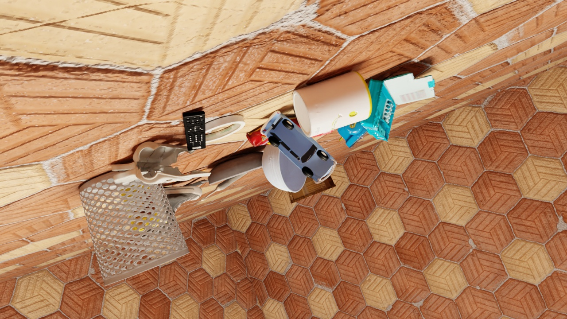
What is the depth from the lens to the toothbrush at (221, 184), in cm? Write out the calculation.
Edge pixels: (204, 197), (247, 172)
Actual size parallel to the image plane: about 14.4 cm
Size in the image = sqrt((247 - 204)^2 + (197 - 172)^2) = 50 px
Focal length: about 410 px
Depth = focal length * actual size / size in the image = 410 * 14.4 / 50 = 118.1 cm
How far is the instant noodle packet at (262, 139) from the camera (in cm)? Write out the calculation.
Edge pixels: (248, 141), (298, 123)
Actual size parallel to the image plane: about 11.2 cm
Size in the image = sqrt((298 - 248)^2 + (141 - 123)^2) = 53 px
Depth = focal length * actual size / size in the image = 410 * 11.2 / 53 = 86.6 cm
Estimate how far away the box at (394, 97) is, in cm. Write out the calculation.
Edge pixels: (368, 133), (431, 75)
Actual size parallel to the image plane: about 18.0 cm
Size in the image = sqrt((431 - 368)^2 + (133 - 75)^2) = 86 px
Depth = focal length * actual size / size in the image = 410 * 18.0 / 86 = 85.8 cm
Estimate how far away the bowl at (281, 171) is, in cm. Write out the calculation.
Edge pixels: (263, 150), (301, 188)
Actual size parallel to the image plane: about 13.2 cm
Size in the image = sqrt((301 - 263)^2 + (188 - 150)^2) = 54 px
Depth = focal length * actual size / size in the image = 410 * 13.2 / 54 = 100.2 cm
